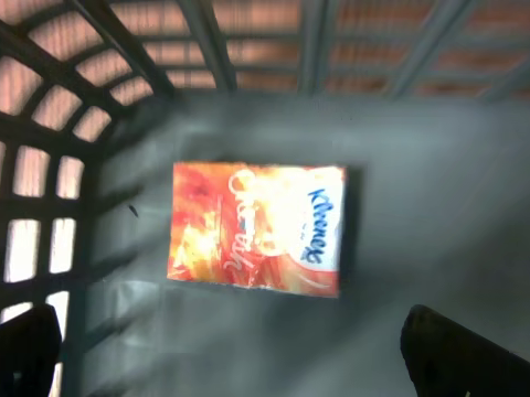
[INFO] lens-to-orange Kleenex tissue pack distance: 15 cm
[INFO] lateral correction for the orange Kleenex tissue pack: Right
